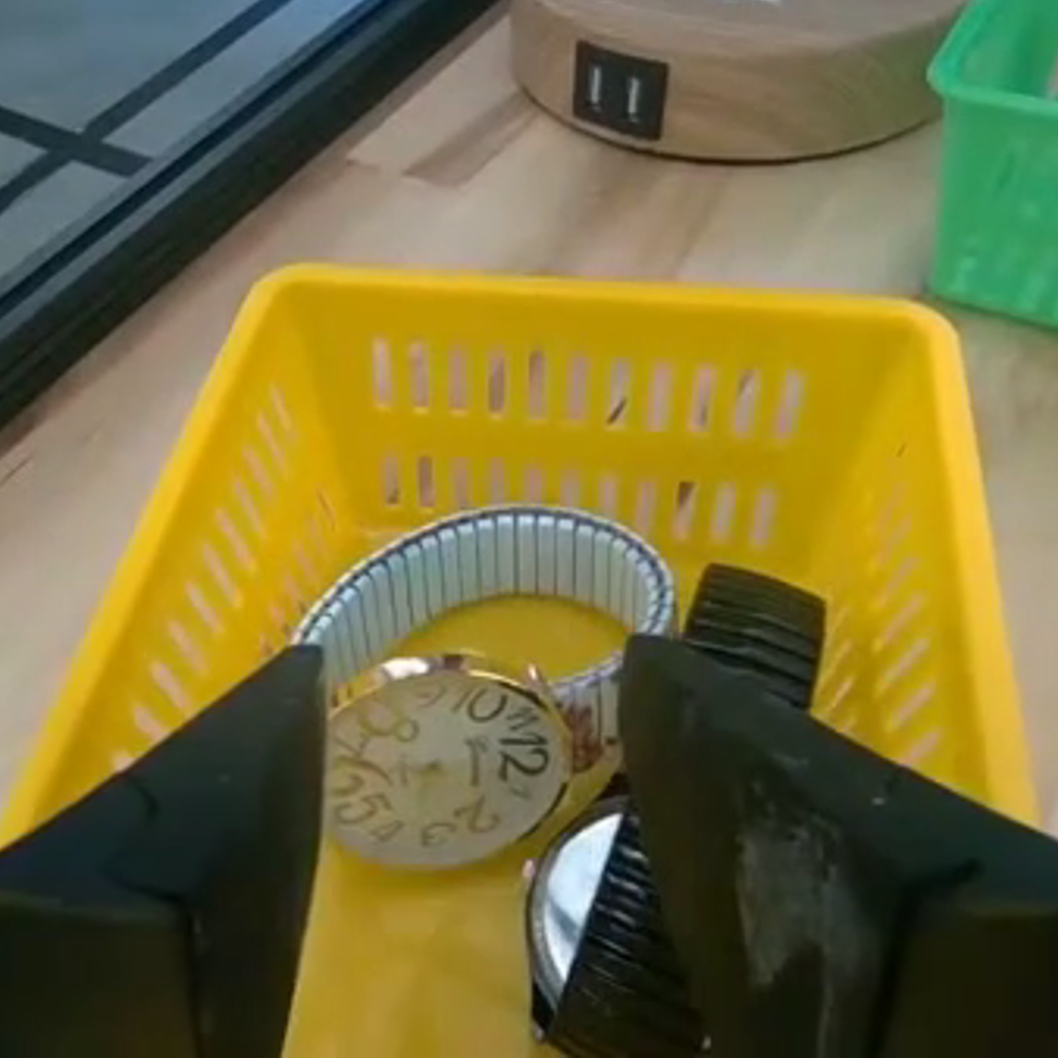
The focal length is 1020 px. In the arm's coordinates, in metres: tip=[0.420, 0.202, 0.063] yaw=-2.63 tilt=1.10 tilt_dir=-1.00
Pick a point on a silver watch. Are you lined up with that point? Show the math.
Silver watch: pixel (433, 762)
Where the gripper would land if lowered straight down: (509, 912)
Offset right in the image ≈ -0.009 m
Offset up in the image ≈ 0.013 m
Image right, in the arm's axes = (cos(yaw), sin(yaw)) = (cos(-2.63), sin(-2.63)) = (-0.872, -0.490)
Image up, in the arm's axes = (-sin(yaw), cos(yaw)) = (0.490, -0.872)
Move = offset right · image right + offset up · image up = -0.009 · (-0.872, -0.490) + 0.013 · (0.490, -0.872) = (0.014, -0.007) m
Target = tip + move = (0.420, 0.202) + (0.014, -0.007) = (0.434, 0.195) m
Length of the move = √(0.014² + (-0.007)²) = 0.016 m
Lined up (within 0.02 m)? 0.016 < 0.02, so yes
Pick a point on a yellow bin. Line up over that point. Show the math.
Yellow bin: pixel (602, 314)
Where the gripper would land if lowered straight down: (509, 912)
Offset right in the image ≈ 0.023 m
Offset up in the image ≈ 0.074 m
Image right, in the arm's axes = (cos(yaw), sin(yaw)) = (cos(-2.63), sin(-2.63)) = (-0.872, -0.490)
Image up, in the arm's axes = (-sin(yaw), cos(yaw)) = (0.490, -0.872)
Move = offset right · image right + offset up · image up = 0.023 · (-0.872, -0.490) + 0.074 · (0.490, -0.872) = (0.016, -0.076) m
Target = tip + move = (0.420, 0.202) + (0.016, -0.076) = (0.436, 0.126) m
Length of the move = √(0.016² + (-0.076)²) = 0.078 m
Lined up before the move (within 0.02 m)? 0.078 ≥ 0.02, so no
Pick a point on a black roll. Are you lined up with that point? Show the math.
Black roll: pixel (755, 633)
Where the gripper would land if lowered straight down: (509, 912)
Offset right in the image ≈ 0.038 m
Offset up in the image ≈ 0.022 m
Image right, in the arm's axes = (cos(yaw), sin(yaw)) = (cos(-2.63), sin(-2.63)) = (-0.872, -0.490)
Image up, in the arm's axes = (-sin(yaw), cos(yaw)) = (0.490, -0.872)
Move = offset right · image right + offset up · image up = 0.038 · (-0.872, -0.490) + 0.022 · (0.490, -0.872) = (-0.022, -0.038) m
Target = tip + move = (0.420, 0.202) + (-0.022, -0.038) = (0.398, 0.164) m
Length of the move = √((-0.022)² + (-0.038)²) = 0.044 m
Lined up (within 0.02 m)? 0.044 ≥ 0.02, so no
